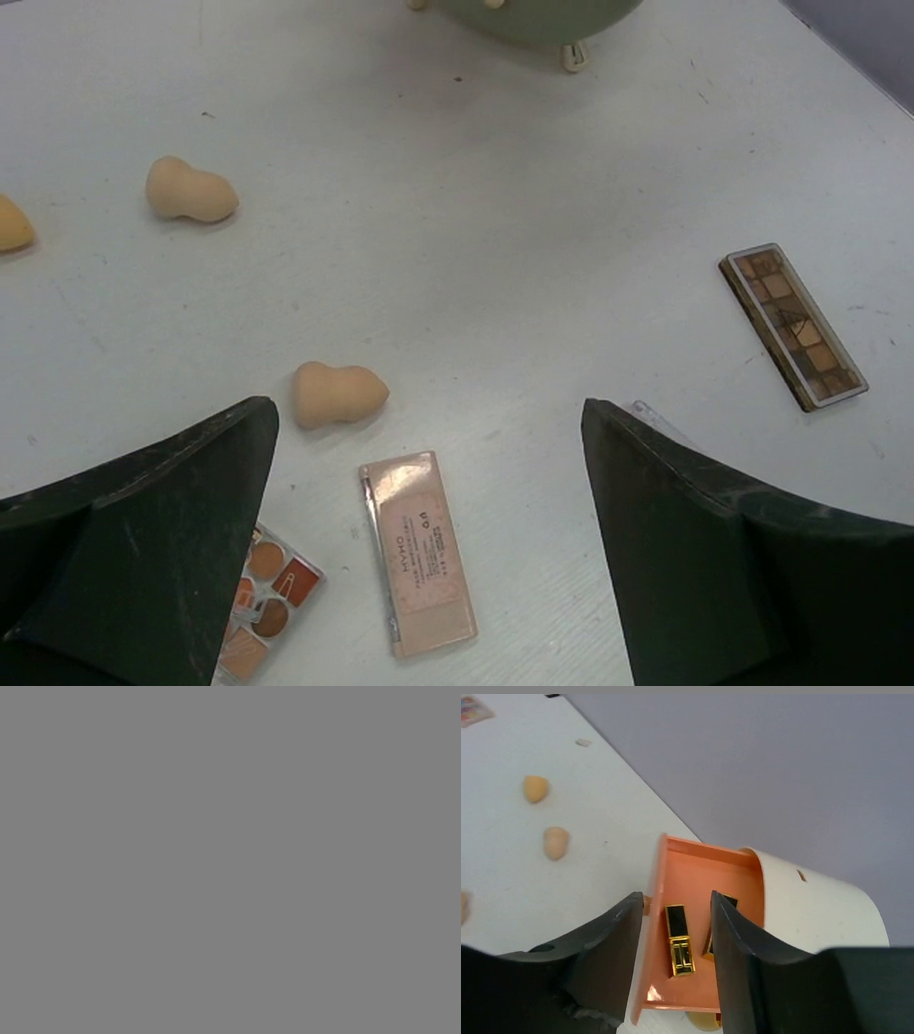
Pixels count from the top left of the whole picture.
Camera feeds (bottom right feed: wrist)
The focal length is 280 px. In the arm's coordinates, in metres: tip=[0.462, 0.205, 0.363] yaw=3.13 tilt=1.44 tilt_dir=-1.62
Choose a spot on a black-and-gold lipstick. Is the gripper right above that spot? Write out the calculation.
Black-and-gold lipstick: at (679, 939)
Spot straight below the gripper: (612, 986)
Offset right in the image ≈ 0.041 m
Offset up in the image ≈ 0.017 m
Image right, in the arm's axes = (cos(yaw), sin(yaw)) = (cos(3.13), sin(3.13)) = (-1.000, 0.012)
Image up, in the arm's axes = (-sin(yaw), cos(yaw)) = (-0.012, -1.000)
Move = offset right × image right + offset up × image up = 0.041 × (-1.000, 0.012) + 0.017 × (-0.012, -1.000) = (-0.041, -0.017) m
Goal = tip + move = (0.462, 0.205) + (-0.041, -0.017) = (0.421, 0.188) m
Length of the move = √((-0.041)² + (-0.017)²) = 0.044 m
Lined up (within 0.02 m)? 0.044 ≥ 0.02, so no
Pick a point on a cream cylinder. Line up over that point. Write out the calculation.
Cream cylinder: at (815, 907)
Spot straight below the gripper: (612, 986)
Offset right in the image ≈ 0.180 m
Offset up in the image ≈ 0.057 m
Image right, in the arm's axes = (cos(yaw), sin(yaw)) = (cos(3.13), sin(3.13)) = (-1.000, 0.012)
Image up, in the arm's axes = (-sin(yaw), cos(yaw)) = (-0.012, -1.000)
Move = offset right × image right + offset up × image up = 0.180 × (-1.000, 0.012) + 0.057 × (-0.012, -1.000) = (-0.181, -0.055) m
Goal = tip + move = (0.462, 0.205) + (-0.181, -0.055) = (0.281, 0.150) m
Length of the move = √((-0.181)² + (-0.055)²) = 0.189 m
Already lined up (within 0.02 m)? 0.189 ≥ 0.02, so no
